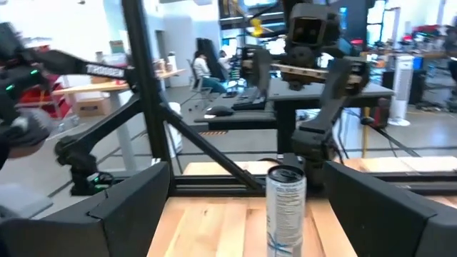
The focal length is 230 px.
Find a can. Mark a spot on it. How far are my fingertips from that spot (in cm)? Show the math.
Where the fingertips would meet: at (249, 169), depth: about 10.9 cm
Can: at (286, 178), depth: about 33.0 cm
Forward = object depth - fingertip depth = 33.0 - 10.9 = 22.1 cm
Right of the fingertips: about 7.4 cm
Down from the fingertips: about 5.1 cm
Distance = sqrt(forward^2 + right^2 + down^2) = sqrt(22.1^2 + 7.4^2 + 5.1^2) = 23.9 cm
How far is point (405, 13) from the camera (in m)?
3.904
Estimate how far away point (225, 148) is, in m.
2.798
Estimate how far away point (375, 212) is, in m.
0.074
